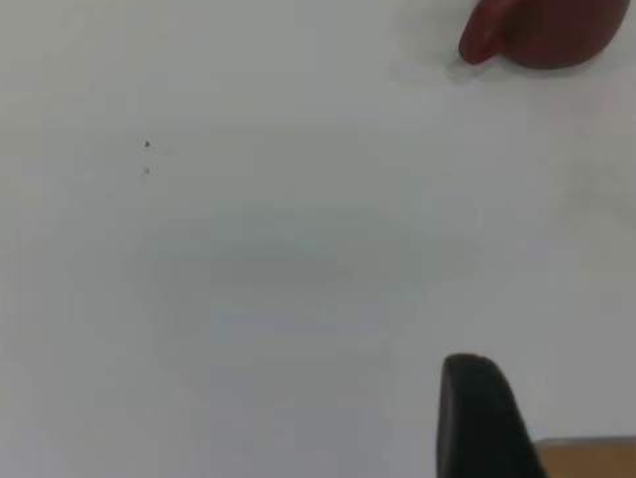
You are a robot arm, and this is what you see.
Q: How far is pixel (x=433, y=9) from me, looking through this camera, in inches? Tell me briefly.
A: The camera sees pixel (x=433, y=9) at a depth of 23.0in.
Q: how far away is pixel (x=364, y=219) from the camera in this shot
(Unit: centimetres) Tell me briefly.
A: Along the camera's viewing axis, pixel (x=364, y=219) is 51.8cm out.
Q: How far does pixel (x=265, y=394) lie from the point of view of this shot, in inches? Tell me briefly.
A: Measured from the camera, pixel (x=265, y=394) is 18.7in away.
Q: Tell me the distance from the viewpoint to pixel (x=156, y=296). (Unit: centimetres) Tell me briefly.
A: Pixel (x=156, y=296) is at a depth of 50.1cm.
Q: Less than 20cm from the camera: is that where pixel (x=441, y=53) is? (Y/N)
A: N
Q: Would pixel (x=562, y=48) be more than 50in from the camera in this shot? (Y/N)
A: N
